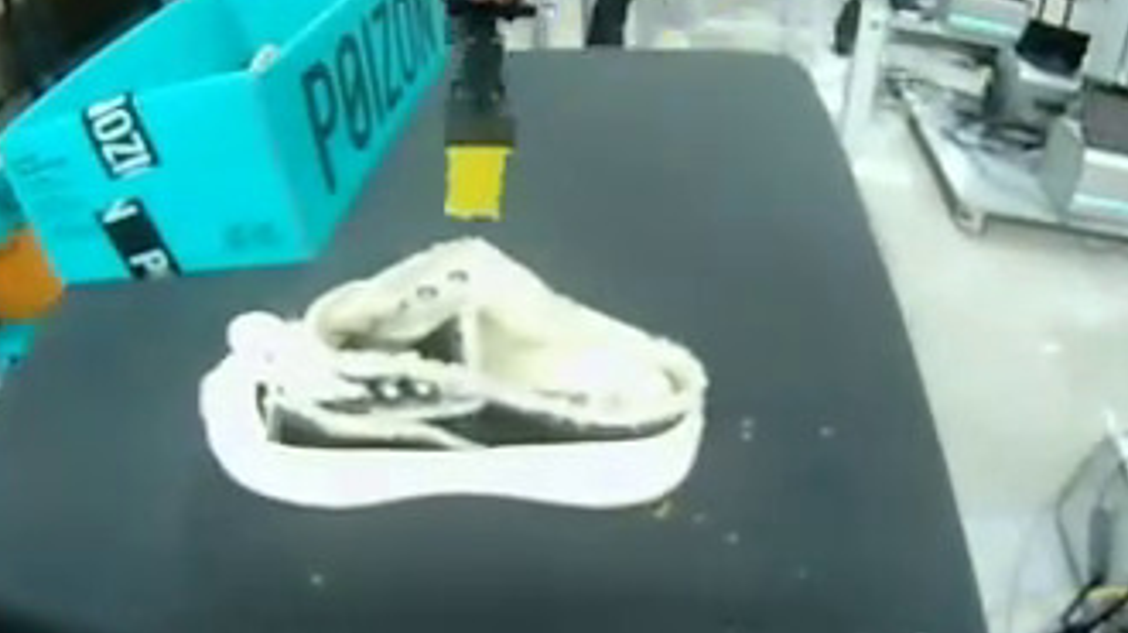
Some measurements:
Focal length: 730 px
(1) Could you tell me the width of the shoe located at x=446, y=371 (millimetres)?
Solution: 122 mm.
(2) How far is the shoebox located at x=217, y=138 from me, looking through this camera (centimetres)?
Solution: 40.3 cm.
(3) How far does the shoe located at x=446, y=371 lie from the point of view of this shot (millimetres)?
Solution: 294 mm.
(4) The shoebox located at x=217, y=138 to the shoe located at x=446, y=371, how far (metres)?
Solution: 0.280 m.
